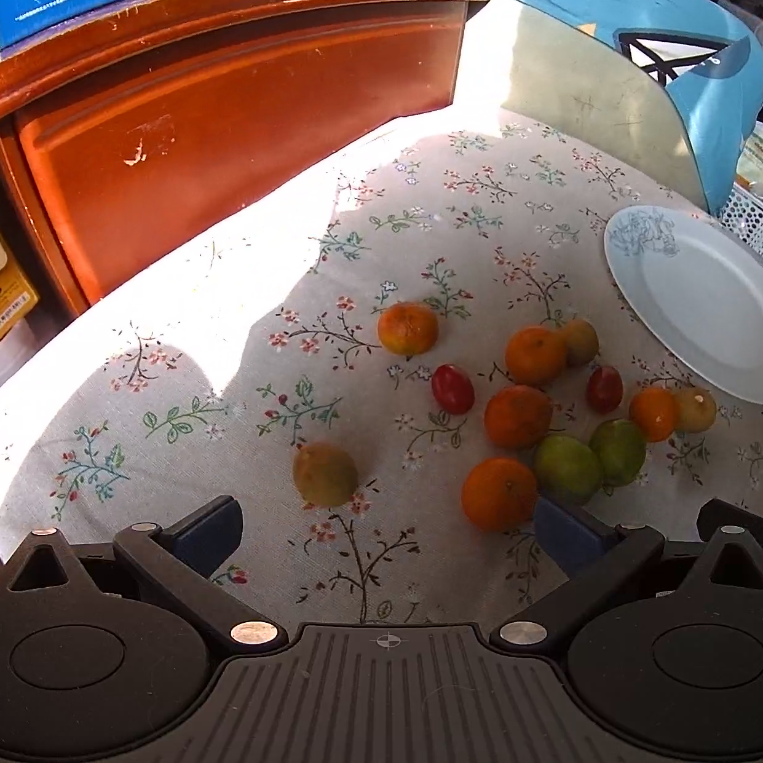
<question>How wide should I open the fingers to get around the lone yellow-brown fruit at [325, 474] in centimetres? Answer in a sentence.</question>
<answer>From the image, the width of the lone yellow-brown fruit at [325, 474] is estimated at 2.9 cm.</answer>
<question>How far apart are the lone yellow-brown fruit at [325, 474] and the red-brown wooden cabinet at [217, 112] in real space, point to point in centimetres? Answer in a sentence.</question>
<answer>The lone yellow-brown fruit at [325, 474] and the red-brown wooden cabinet at [217, 112] sit about 24.5 cm from each other.</answer>
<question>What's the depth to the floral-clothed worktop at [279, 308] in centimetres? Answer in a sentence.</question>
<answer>In this image, the depth of the floral-clothed worktop at [279, 308] is roughly 25.9 cm.</answer>
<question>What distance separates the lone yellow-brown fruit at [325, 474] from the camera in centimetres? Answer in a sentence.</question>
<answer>The estimated depth of the lone yellow-brown fruit at [325, 474] from the camera is 19.1 cm.</answer>
